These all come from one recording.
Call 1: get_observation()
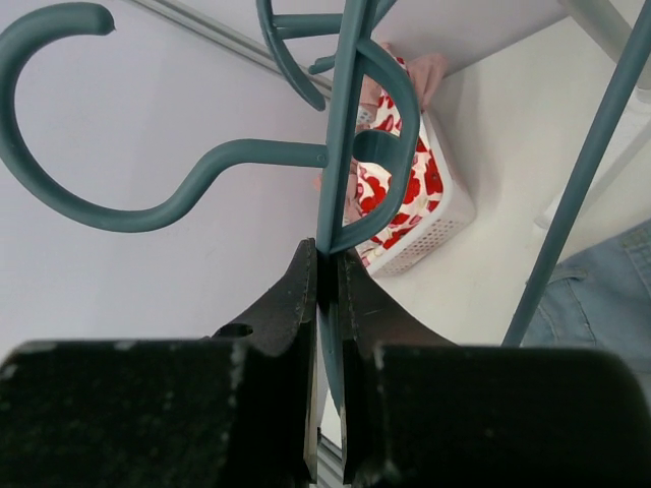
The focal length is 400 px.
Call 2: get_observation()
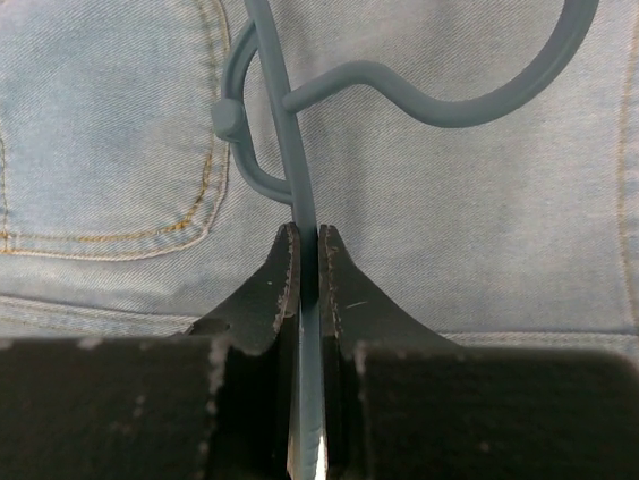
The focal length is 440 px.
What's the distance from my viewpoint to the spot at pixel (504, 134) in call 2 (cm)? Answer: ~18.4 cm.
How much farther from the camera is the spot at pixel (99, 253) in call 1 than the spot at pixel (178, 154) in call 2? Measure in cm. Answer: 44.9 cm.
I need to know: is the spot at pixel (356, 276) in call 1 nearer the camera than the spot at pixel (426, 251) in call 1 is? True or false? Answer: True.
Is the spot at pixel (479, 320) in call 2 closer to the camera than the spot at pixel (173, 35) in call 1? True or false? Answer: True.
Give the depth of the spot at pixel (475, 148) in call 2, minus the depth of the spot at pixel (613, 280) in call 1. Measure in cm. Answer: -24.0 cm.
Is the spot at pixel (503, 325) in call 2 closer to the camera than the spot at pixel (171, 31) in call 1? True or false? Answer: True.
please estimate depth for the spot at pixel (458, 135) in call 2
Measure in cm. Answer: ~18.3 cm.
